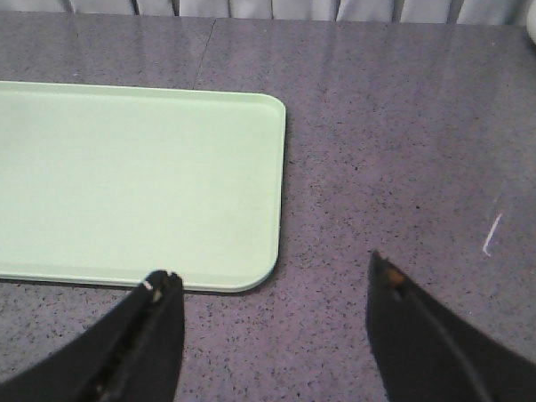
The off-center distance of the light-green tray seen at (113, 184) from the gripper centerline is 144 millimetres to the left.
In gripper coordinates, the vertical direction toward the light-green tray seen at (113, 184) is down.
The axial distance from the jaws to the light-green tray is 280 millimetres.
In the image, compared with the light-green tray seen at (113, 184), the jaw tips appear lower.
